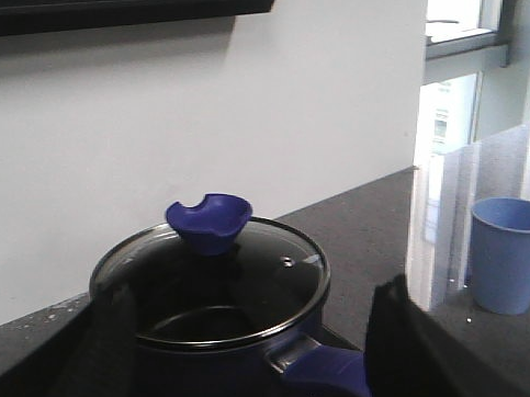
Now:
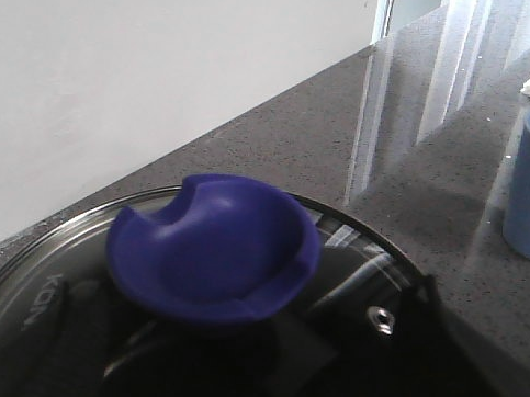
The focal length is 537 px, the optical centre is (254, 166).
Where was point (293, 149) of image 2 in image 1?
[330, 233]
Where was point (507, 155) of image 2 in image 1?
hidden
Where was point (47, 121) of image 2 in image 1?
[160, 198]
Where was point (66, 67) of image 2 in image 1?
[174, 166]
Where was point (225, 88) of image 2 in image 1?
[284, 188]
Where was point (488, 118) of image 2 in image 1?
hidden
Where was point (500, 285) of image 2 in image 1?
[458, 324]
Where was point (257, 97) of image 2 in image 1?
[311, 197]
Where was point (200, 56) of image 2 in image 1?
[264, 164]
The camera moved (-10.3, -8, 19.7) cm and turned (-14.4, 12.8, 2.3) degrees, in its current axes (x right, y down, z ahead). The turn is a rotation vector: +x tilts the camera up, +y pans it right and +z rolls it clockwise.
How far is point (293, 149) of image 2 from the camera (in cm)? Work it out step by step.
Same point in image 1: (330, 233)
Lens distortion: small
Corrected for the turn = (330, 233) rotated by (14.4, -12.8, -2.3) degrees = (209, 96)
Disparity in x = 209 − 293 = -84 px
Pixels from centre = 209 − 254 = -45 px
Depth = (focal length × move right − pixels from centre × move ahead) ÷ disparity = (537 × (-10.3) − (-45) × 19.7) ÷ (-84) = (-5531.1 − (-886.5)) ÷ (-84) = -4644.6 ÷ (-84) = 55.3 cm
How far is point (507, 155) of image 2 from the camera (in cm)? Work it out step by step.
Same point in image 1: hidden, so can't triangulate
Estimated depth ≈ 54.4 cm
